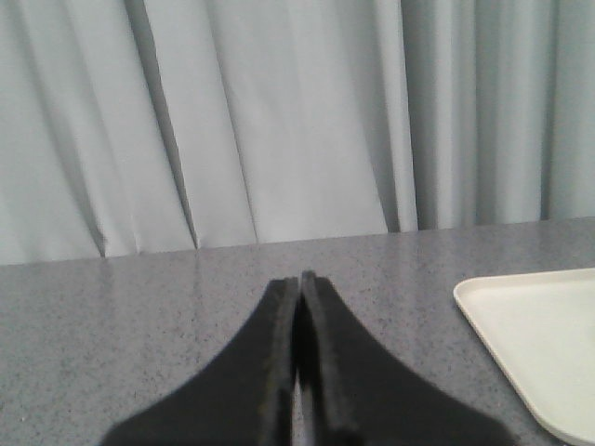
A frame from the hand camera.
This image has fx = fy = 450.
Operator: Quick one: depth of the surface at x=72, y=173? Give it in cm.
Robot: Approximately 65.8 centimetres
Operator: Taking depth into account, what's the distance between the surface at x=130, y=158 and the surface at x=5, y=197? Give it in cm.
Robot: Approximately 19.8 centimetres
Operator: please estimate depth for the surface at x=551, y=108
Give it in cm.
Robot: Approximately 65.8 centimetres
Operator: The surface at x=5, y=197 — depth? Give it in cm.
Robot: Approximately 66.0 centimetres
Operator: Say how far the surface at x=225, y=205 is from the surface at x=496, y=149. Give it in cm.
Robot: Approximately 39.8 centimetres
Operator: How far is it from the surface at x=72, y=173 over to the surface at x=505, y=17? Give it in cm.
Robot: Approximately 63.3 centimetres
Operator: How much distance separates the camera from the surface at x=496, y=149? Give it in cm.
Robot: Approximately 65.8 centimetres
